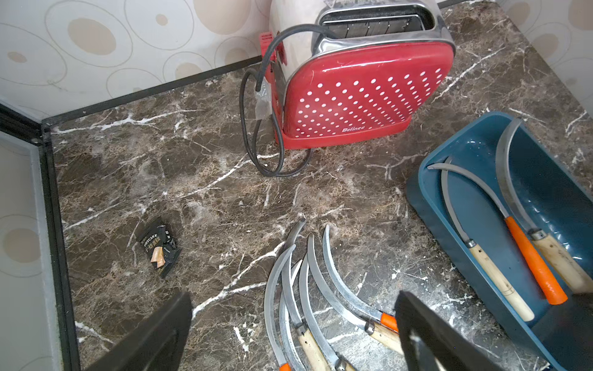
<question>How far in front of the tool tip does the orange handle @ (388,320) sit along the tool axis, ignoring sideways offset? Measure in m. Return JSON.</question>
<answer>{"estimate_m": 0.148}</answer>
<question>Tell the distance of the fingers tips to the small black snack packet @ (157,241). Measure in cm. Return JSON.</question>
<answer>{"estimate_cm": 33.1}</answer>
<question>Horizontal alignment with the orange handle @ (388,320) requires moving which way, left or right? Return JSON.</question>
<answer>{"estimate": "right"}</answer>
